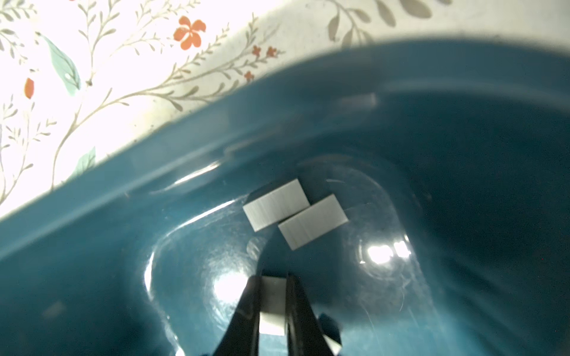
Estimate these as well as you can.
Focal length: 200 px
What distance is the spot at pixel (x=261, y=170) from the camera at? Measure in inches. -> approximately 3.4 inches
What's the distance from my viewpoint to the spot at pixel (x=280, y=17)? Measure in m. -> approximately 0.085 meters
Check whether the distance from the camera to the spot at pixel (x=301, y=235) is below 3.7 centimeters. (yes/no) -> no
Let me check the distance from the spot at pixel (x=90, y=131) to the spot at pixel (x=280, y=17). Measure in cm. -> approximately 10.7 centimeters
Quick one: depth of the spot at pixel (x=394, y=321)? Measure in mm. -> approximately 90 millimeters
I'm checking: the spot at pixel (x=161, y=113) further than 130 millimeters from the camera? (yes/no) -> no
